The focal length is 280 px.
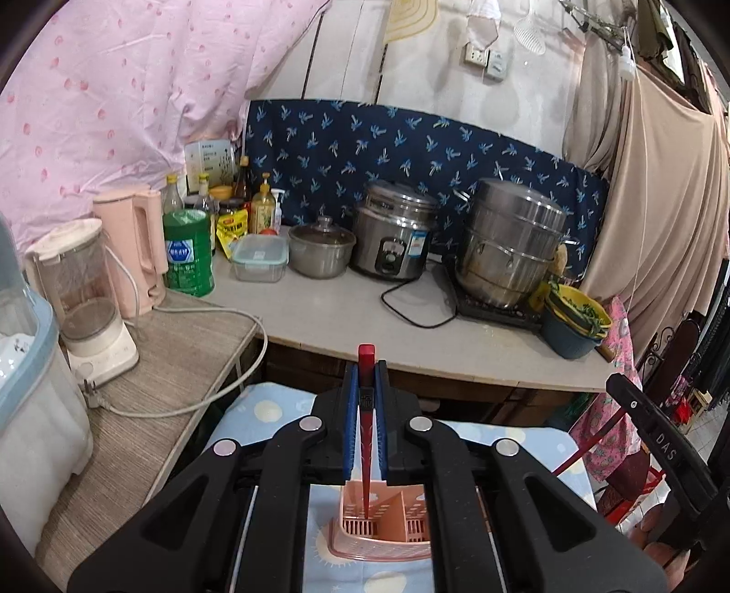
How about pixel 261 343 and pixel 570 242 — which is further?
pixel 570 242

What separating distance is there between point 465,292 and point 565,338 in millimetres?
323

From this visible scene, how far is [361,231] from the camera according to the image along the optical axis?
77.2cm

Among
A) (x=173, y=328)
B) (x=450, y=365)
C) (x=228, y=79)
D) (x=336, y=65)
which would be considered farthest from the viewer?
(x=336, y=65)

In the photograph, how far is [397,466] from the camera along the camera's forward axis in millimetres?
62

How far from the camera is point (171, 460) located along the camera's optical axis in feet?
0.79

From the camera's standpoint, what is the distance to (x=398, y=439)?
73 mm

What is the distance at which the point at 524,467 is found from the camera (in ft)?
0.17

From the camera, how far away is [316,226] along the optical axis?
740 millimetres

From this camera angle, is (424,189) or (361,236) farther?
(424,189)

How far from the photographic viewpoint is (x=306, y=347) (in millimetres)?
529

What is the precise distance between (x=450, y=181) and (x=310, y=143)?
516 mm

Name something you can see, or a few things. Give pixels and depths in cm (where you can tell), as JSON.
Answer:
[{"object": "red chopstick", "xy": [365, 438]}, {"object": "spotted blue cloth", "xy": [269, 410], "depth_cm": 41.6}, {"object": "pink holder", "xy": [381, 529], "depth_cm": 24.7}]

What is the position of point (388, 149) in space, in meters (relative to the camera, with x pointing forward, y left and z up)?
(0.865, -0.079, 0.500)

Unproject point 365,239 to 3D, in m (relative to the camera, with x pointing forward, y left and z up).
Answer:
(0.766, 0.002, 0.156)

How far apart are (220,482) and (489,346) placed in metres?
0.68

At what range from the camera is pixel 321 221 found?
73.4 centimetres

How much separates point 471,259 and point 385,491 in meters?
0.62
